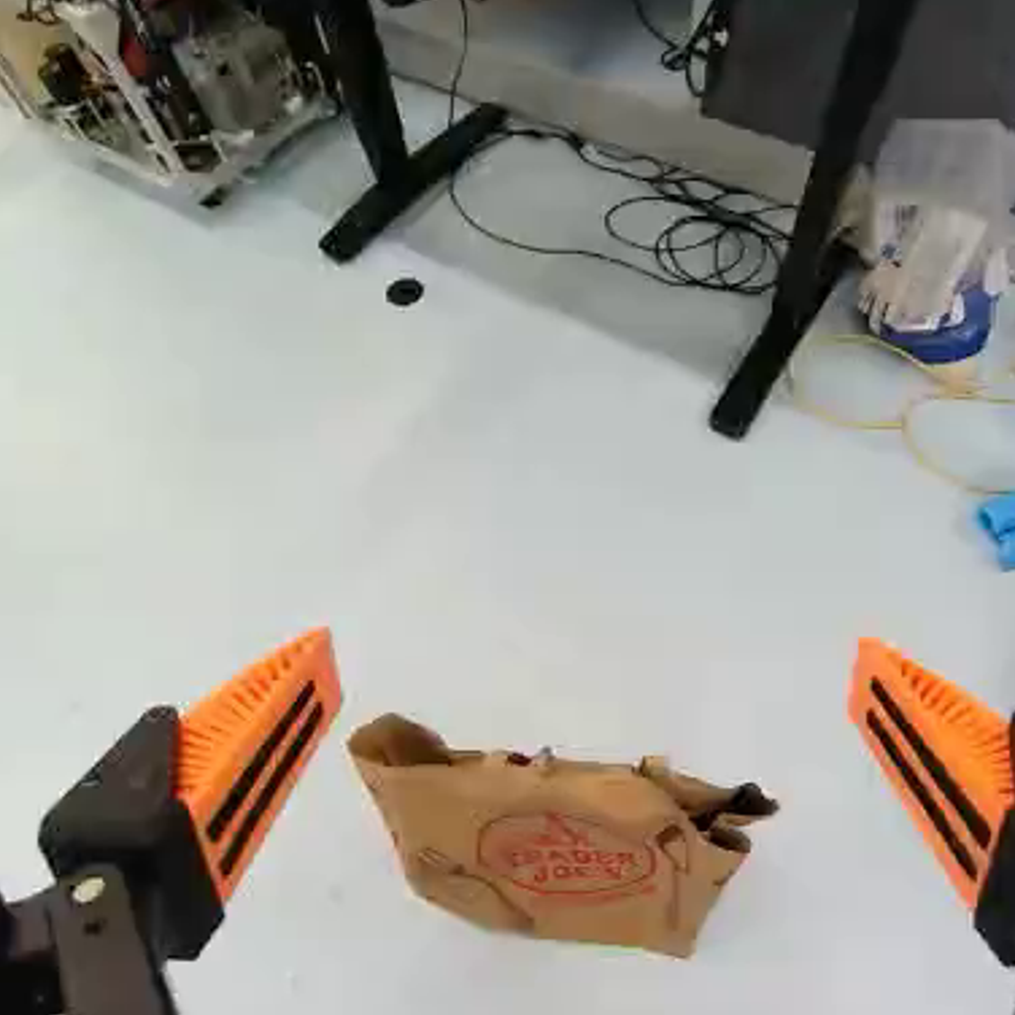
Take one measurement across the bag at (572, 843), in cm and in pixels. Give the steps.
Real size: about 31.7 cm
Endpoints: (378, 813), (738, 870)
Apparent size = sqrt((738 - 378)^2 + (870 - 813)^2) = 364 px
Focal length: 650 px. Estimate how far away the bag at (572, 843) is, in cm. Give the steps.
Depth = focal length * real size / apparent size = 650 * 31.7 / 364 = 56.6 cm
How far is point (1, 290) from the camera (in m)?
1.28
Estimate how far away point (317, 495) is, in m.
1.06
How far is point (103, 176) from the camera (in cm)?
144.7
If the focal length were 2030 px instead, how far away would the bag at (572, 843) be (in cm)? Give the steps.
Depth = focal length * real size / apparent size = 2030 * 31.7 / 364 = 176.8 cm
